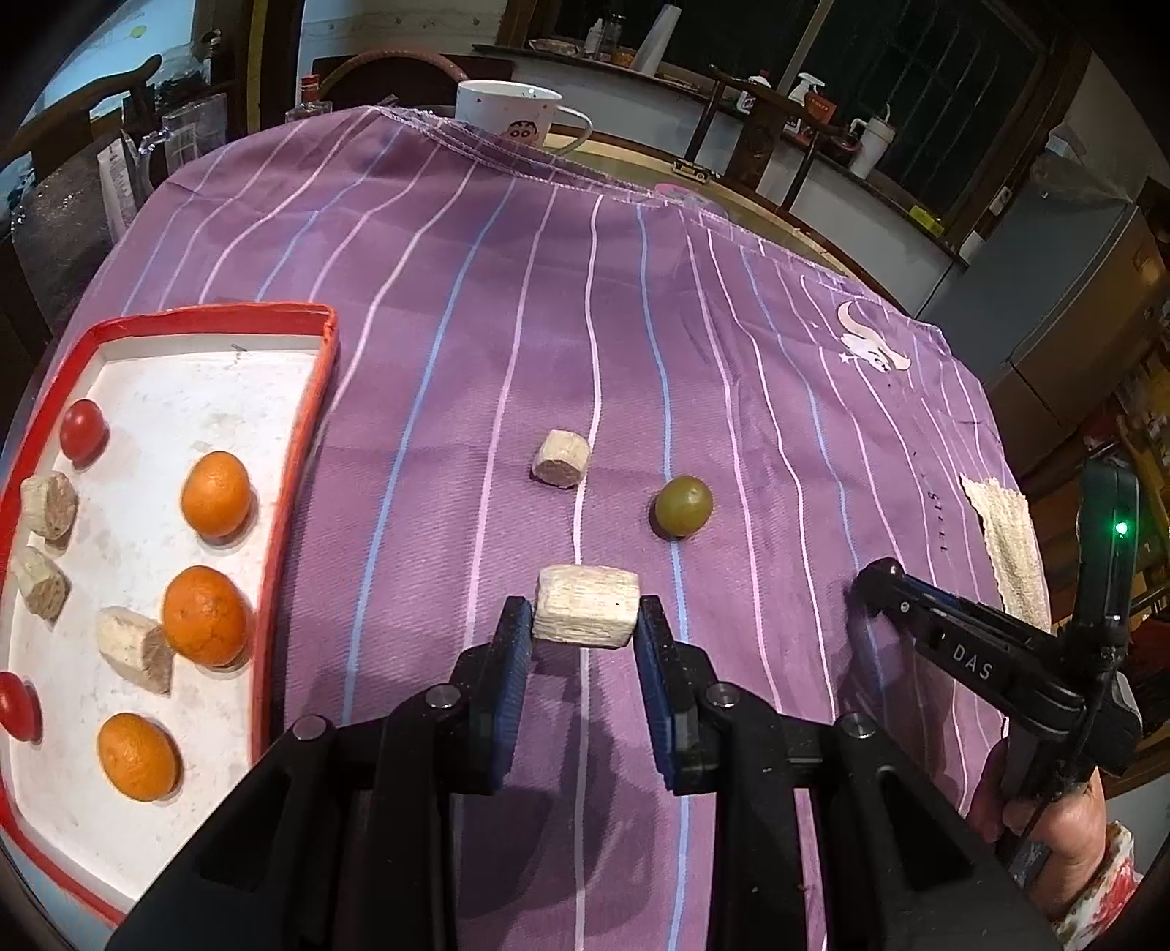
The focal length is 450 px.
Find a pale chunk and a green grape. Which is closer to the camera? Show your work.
Pale chunk: at (585, 606), depth ≈ 11.2 cm
Green grape: at (681, 505), depth ≈ 19.2 cm
Compare the depths: 11.2 < 19.2
Answer: pale chunk
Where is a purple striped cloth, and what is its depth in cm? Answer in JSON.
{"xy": [455, 308], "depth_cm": 24.0}
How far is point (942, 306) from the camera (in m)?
1.233
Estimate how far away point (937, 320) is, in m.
1.261
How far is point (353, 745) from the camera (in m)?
0.066
